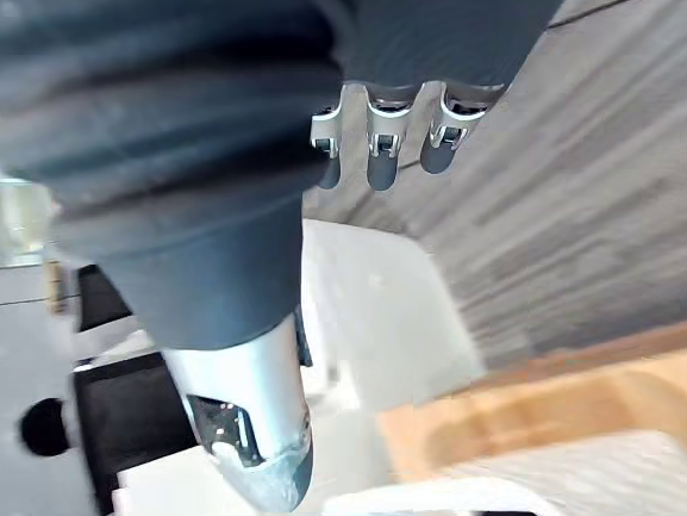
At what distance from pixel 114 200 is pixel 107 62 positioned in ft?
0.063

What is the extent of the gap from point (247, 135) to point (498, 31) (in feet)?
0.158

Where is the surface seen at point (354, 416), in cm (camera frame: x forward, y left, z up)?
(66.0, -2.0, -29.9)

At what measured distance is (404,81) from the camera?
71mm

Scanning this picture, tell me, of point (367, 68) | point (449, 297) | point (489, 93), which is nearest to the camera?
point (367, 68)

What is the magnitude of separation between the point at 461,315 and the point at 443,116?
789mm

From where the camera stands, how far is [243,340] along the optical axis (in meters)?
0.092

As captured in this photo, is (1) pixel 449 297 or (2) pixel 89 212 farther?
(1) pixel 449 297

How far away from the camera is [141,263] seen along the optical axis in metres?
0.065

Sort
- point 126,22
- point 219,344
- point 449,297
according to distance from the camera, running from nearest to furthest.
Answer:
1. point 126,22
2. point 219,344
3. point 449,297

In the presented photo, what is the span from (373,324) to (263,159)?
2.520 ft

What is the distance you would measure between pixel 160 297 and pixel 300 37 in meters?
0.058

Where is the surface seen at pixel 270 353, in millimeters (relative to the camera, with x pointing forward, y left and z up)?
(102, 21, -28)

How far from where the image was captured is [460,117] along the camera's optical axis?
0.150 metres

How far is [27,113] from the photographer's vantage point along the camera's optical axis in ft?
0.133

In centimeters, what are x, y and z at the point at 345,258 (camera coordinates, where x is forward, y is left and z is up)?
(86.5, -0.5, 0.0)

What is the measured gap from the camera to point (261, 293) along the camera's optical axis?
78 mm

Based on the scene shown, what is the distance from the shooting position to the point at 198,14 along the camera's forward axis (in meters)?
0.038

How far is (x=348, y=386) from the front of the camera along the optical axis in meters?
0.687

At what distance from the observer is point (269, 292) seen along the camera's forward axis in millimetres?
81

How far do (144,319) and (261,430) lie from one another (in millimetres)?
59

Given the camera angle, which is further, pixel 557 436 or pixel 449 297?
pixel 449 297
